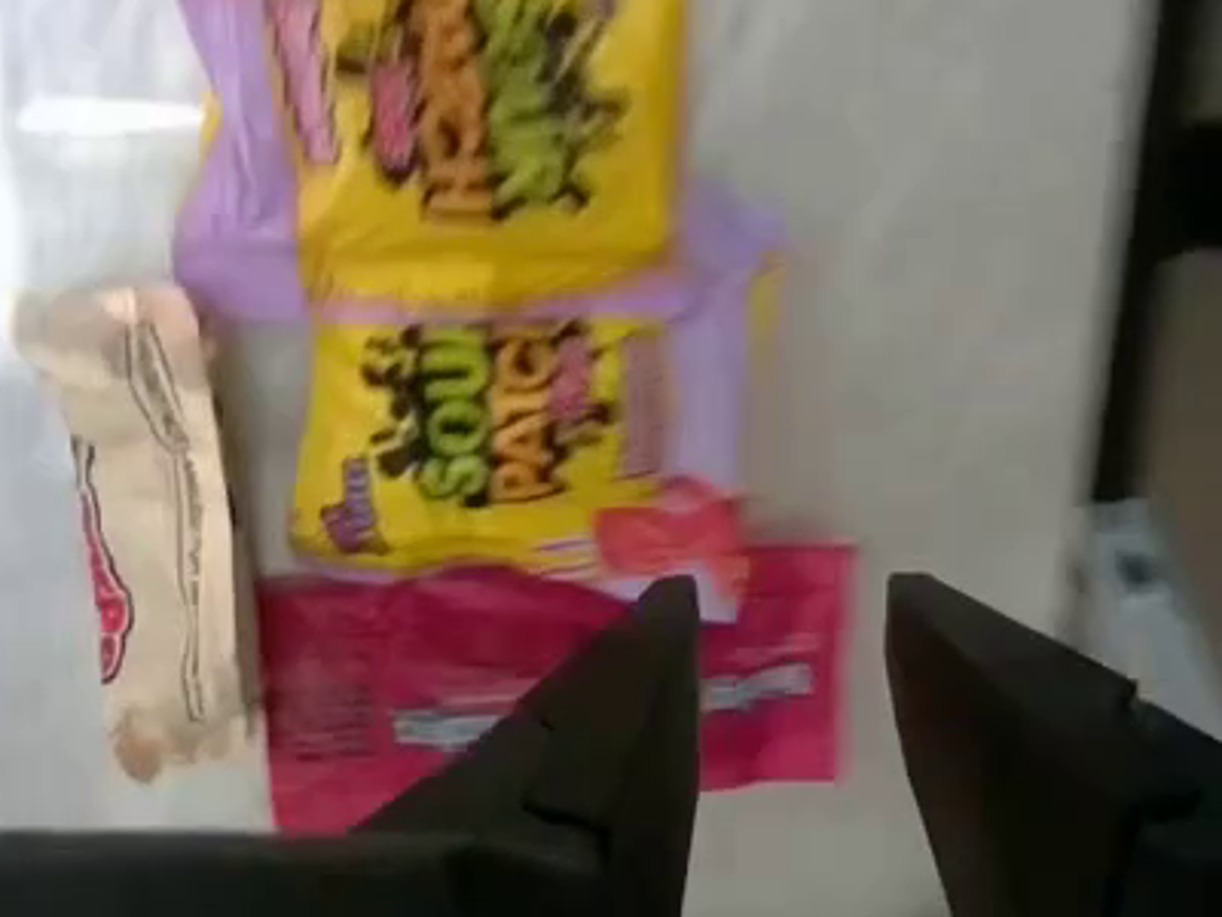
<question>In the picture, would the tan wrapper seen at (114, 343) be moved right or left to get to the yellow Sour Patch packet seen at (487, 426)?</question>
<answer>right</answer>
<question>Which direction in the image, down or up, should the red candy packet seen at (404, 661) be moved toward the tan wrapper seen at (114, 343)?</question>
<answer>up</answer>
<question>What horizontal direction, left or right, takes the red candy packet seen at (404, 661) to the tan wrapper seen at (114, 343) in this picture?</question>
<answer>left</answer>
<question>Compared with 7 centimeters, is the yellow Sour Patch packet seen at (487, 426) wider? True or false?</question>
<answer>false</answer>
<question>As seen in the frame, should the yellow Sour Patch packet seen at (487, 426) be carried up or down to reach the red candy packet seen at (404, 661)?</question>
<answer>down</answer>
